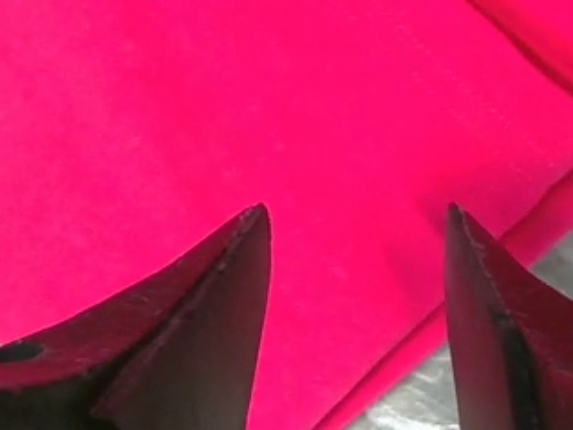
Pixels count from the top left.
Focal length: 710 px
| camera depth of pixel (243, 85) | 7 inches |
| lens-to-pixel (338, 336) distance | 8 inches |
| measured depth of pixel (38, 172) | 9 inches |
